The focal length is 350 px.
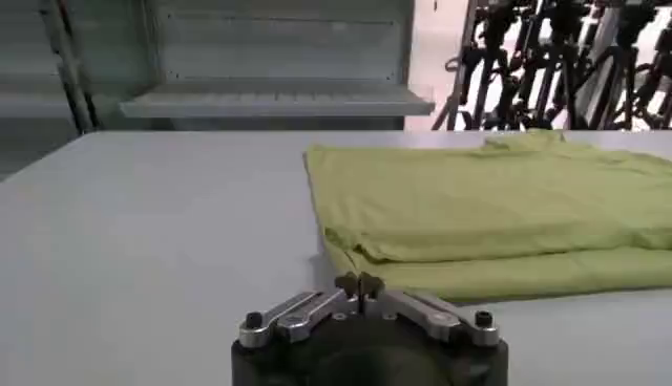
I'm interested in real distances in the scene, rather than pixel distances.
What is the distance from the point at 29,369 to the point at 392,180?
324 millimetres

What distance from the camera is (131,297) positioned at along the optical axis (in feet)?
0.75

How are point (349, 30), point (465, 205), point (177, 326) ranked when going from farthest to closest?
point (349, 30) > point (465, 205) > point (177, 326)

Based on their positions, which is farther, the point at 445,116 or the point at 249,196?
the point at 445,116

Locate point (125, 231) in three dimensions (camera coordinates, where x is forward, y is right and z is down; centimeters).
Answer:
(29.5, -17.9, 3.2)

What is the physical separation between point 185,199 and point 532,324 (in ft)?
1.03

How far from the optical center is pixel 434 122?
4.794 ft

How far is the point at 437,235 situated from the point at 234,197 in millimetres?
202

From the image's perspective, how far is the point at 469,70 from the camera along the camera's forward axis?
1.23 meters

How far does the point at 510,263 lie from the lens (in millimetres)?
264

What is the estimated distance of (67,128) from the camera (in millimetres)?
1209

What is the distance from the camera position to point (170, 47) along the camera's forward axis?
1183 mm

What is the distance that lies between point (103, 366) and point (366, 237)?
0.19 metres

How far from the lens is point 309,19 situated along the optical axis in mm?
1204

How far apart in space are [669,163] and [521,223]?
347mm

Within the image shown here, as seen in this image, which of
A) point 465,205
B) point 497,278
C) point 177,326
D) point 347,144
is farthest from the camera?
point 347,144

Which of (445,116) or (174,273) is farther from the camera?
(445,116)

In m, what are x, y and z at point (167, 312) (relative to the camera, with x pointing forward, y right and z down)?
(0.219, -0.106, 0.075)

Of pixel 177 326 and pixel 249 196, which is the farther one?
pixel 249 196

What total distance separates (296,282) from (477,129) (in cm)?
110.2

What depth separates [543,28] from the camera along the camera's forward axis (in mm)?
1248

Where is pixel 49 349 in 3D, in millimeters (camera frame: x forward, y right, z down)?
(192, -159, 87)

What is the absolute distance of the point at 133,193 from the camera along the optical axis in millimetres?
356
